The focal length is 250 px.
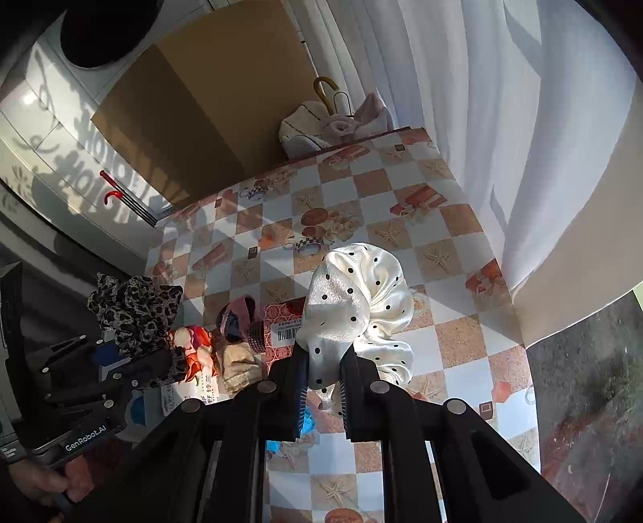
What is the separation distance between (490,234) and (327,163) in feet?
1.16

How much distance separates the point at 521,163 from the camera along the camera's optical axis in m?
0.16

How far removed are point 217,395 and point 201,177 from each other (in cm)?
74.1

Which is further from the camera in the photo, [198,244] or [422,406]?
[198,244]

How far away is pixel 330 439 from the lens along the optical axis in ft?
0.94

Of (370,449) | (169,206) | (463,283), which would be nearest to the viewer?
(370,449)

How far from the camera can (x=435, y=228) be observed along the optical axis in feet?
1.22

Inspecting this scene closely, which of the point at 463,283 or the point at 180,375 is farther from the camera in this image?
the point at 463,283

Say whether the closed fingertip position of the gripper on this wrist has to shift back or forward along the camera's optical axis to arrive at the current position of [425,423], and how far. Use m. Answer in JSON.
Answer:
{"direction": "back", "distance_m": 0.064}

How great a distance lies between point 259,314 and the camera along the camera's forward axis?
1.304 feet

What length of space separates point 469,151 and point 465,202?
0.323 feet

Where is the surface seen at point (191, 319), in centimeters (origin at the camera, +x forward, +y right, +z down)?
(44.0, -26.3, 8.9)

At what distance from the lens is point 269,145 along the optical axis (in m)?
0.70

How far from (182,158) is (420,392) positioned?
906 millimetres

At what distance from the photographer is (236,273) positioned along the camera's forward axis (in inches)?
17.74

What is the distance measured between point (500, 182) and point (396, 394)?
0.964 feet

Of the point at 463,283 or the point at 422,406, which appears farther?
the point at 463,283

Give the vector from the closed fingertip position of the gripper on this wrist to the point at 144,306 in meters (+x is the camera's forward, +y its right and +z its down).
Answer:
(0.019, -0.133, -0.013)

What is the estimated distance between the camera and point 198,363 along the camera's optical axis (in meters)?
0.34

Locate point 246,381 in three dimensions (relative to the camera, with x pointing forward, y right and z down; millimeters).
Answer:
(320, -110, 152)

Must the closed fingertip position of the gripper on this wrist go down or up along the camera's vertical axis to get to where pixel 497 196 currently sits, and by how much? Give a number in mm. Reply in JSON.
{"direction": "up", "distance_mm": 138}

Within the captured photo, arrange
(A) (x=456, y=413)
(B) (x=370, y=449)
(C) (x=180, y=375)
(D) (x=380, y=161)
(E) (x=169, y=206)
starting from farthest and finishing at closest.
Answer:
(E) (x=169, y=206)
(D) (x=380, y=161)
(B) (x=370, y=449)
(C) (x=180, y=375)
(A) (x=456, y=413)

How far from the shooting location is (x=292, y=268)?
1.372 ft

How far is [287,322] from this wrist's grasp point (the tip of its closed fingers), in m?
0.09

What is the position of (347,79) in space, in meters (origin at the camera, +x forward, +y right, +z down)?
(0.595, 0.073, -0.606)

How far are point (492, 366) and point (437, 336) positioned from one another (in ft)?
0.31

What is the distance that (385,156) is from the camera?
0.46 m
